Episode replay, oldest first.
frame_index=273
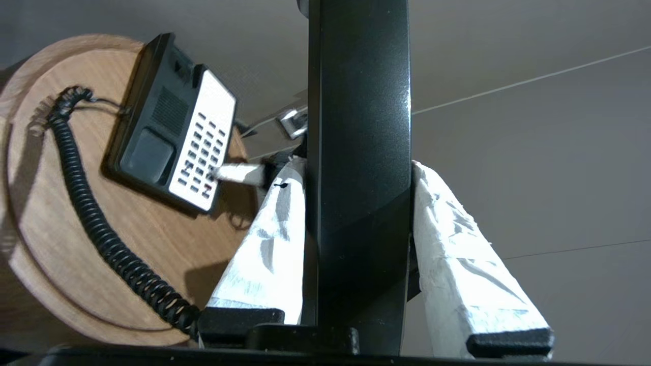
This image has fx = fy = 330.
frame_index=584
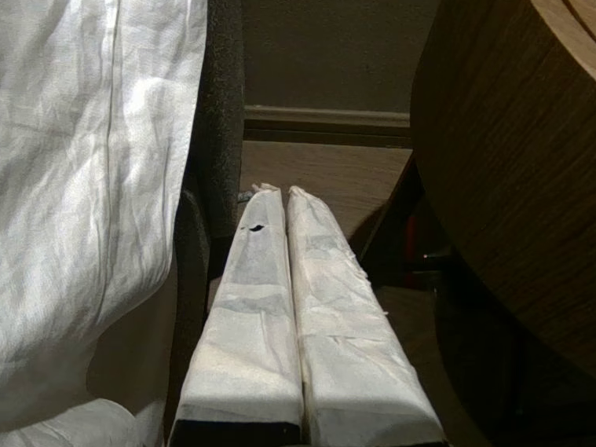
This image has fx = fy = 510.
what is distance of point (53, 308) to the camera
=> Close to 158 millimeters.
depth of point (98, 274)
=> 177 millimeters from the camera.
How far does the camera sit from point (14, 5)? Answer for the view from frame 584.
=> Somewhere near 163 millimeters.
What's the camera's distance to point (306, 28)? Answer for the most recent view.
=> 690 millimeters from the camera.
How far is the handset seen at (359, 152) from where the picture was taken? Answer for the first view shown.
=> Maybe 101 millimeters.
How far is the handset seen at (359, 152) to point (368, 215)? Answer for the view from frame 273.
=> Straight line: 20 millimeters.
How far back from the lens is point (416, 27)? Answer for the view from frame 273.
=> It's roughly 668 millimeters from the lens.
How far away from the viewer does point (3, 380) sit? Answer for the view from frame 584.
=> About 142 millimeters from the camera.
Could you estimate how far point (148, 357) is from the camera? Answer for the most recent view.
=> Estimated at 340 millimeters.
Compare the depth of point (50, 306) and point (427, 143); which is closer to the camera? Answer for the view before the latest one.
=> Point (50, 306) is the nearer one.
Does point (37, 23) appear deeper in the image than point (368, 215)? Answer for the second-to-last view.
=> Yes
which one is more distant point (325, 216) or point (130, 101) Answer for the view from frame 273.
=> I think point (130, 101).
